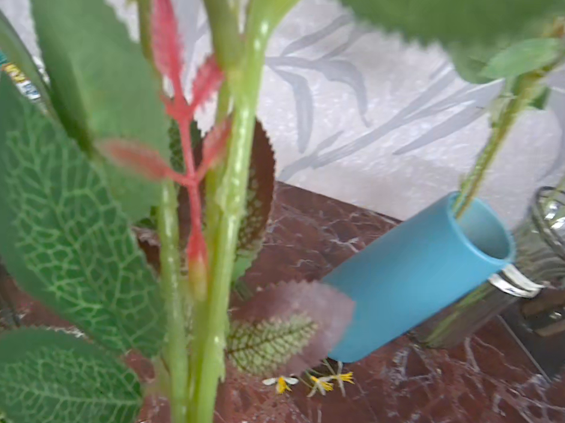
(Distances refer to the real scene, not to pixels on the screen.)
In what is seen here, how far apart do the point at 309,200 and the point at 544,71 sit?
39.3 centimetres

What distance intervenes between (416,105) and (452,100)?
0.143ft

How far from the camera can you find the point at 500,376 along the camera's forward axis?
2.102 feet

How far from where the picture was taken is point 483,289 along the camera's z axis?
51.7 cm

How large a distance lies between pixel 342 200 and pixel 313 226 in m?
0.115

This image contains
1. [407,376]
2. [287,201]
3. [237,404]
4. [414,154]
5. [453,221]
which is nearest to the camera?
[453,221]

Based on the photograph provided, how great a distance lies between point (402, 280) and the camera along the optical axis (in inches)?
15.96

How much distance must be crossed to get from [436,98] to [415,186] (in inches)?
5.98

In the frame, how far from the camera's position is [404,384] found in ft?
1.775

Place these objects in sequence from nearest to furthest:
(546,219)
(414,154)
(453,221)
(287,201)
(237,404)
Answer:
(453,221) → (237,404) → (546,219) → (287,201) → (414,154)

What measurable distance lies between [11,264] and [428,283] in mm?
375

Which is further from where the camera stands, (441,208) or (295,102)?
(295,102)

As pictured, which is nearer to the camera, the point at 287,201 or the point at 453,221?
the point at 453,221

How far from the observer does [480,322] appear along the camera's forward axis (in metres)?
0.551

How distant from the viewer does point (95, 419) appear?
0.264ft

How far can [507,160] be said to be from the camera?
0.697 metres

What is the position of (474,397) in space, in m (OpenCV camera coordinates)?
(0.251, 0.239, 0.590)

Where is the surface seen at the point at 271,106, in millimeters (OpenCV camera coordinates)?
(-22, -132, 580)

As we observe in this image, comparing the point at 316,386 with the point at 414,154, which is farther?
the point at 414,154

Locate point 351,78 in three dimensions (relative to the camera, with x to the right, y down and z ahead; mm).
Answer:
(80, -156, 568)

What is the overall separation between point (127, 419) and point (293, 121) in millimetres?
544

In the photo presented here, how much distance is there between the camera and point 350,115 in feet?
1.995

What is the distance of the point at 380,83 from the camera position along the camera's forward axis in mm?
578
